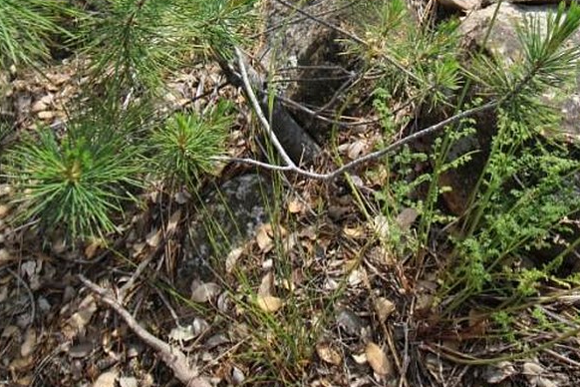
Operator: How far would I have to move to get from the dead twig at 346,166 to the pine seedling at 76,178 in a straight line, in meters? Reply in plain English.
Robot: Somewhere around 0.307 m.
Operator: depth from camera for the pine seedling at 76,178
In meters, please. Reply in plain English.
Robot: Close to 0.825 m.
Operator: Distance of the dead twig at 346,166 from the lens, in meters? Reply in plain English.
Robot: I'd say 0.974 m.
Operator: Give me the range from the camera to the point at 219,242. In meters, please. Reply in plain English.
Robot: 1.183 m or so.
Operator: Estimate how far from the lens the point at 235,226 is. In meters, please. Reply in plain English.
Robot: Estimated at 1.193 m.
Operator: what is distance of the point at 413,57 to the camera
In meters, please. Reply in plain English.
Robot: Looks like 1.088 m.
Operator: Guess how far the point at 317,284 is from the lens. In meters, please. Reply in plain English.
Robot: Estimated at 1.132 m.
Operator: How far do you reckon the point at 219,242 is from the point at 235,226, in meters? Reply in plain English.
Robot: Straight line: 0.032 m.
